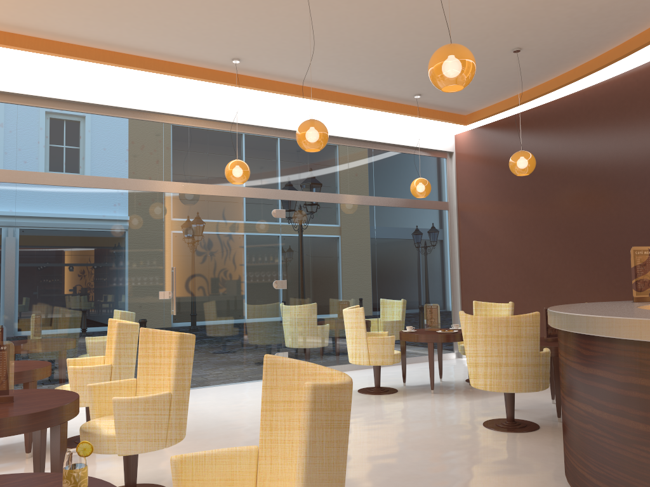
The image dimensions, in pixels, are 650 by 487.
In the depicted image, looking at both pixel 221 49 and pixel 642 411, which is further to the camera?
pixel 221 49

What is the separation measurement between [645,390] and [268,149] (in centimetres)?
615

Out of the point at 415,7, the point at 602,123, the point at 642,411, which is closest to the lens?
the point at 642,411

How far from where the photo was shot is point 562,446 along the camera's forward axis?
4320 millimetres

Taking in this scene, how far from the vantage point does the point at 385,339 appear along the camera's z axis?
6425 millimetres

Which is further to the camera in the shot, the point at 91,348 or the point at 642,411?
the point at 91,348

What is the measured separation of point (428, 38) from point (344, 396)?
18.0ft

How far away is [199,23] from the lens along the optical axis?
579 centimetres

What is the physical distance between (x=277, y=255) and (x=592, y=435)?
17.8ft

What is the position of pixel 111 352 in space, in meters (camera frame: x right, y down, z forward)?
(-1.97, 1.00, 5.18)

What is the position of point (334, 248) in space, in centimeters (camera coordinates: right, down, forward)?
(15, 7, 837)

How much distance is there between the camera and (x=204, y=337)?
725 cm

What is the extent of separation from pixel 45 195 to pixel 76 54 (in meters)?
1.62

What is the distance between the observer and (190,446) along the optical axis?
4.56m

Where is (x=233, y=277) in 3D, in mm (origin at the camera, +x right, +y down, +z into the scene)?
(-1225, 454, 7520)

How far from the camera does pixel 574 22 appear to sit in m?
5.98

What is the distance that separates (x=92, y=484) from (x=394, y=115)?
7.68 meters

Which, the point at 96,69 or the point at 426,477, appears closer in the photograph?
the point at 426,477

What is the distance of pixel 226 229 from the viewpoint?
7525 millimetres

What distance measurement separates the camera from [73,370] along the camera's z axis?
4503 millimetres

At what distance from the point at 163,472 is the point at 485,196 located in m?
6.73

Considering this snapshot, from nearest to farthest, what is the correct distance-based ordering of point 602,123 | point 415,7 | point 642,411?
point 642,411
point 415,7
point 602,123

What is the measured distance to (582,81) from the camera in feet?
24.3
